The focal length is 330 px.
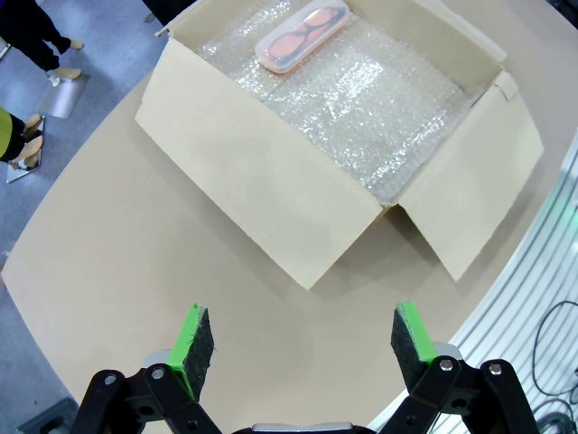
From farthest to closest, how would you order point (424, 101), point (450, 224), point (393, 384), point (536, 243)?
point (536, 243)
point (424, 101)
point (393, 384)
point (450, 224)

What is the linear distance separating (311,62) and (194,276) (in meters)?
0.337

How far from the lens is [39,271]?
43.1 centimetres

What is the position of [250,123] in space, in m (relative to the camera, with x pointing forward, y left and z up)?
(0.338, 0.041, 0.105)

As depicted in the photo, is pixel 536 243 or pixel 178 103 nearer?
pixel 178 103

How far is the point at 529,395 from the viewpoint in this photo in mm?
460

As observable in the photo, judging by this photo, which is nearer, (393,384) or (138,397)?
(138,397)

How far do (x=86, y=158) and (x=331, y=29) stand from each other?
42.9cm

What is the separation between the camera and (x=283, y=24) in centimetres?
42.9

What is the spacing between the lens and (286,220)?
0.341 meters

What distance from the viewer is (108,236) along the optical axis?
1.404ft

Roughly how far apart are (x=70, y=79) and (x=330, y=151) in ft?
6.603

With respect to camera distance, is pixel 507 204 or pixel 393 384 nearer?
pixel 507 204

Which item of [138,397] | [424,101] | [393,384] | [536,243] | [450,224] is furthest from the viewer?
[536,243]

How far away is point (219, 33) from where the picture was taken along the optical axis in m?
0.430

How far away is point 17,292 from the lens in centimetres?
43.0

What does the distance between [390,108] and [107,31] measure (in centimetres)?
209.8

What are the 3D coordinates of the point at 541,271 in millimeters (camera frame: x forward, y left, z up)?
(503, -495, -97)

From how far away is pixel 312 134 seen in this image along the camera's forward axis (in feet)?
1.368

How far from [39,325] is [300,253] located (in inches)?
18.04

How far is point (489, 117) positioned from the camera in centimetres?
31.1

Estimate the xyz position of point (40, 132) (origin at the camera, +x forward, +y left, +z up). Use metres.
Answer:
(1.552, 1.529, 0.552)

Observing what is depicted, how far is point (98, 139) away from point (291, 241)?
1.185 feet
